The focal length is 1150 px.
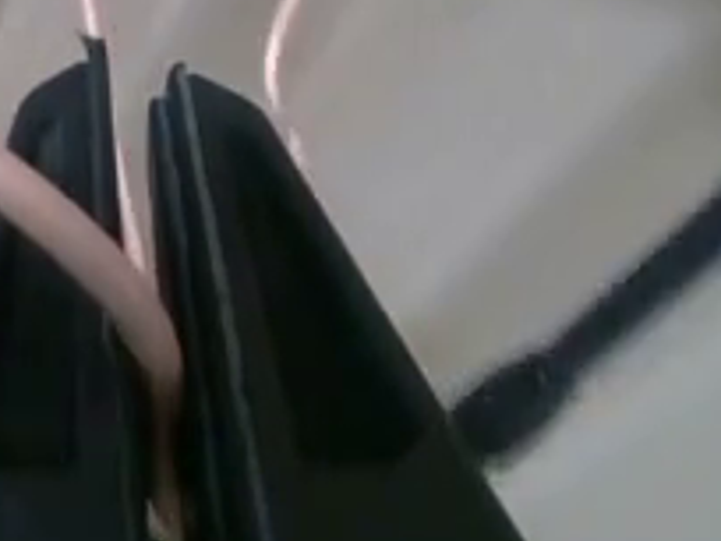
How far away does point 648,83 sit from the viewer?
2.353 feet

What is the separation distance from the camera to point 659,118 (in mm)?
741

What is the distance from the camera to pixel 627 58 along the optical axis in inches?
27.54

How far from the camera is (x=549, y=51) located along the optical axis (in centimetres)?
68.9

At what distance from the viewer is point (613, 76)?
70.8cm

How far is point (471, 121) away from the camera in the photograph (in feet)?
2.391

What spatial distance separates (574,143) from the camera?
749 millimetres

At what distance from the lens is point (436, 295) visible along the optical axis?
0.858 metres
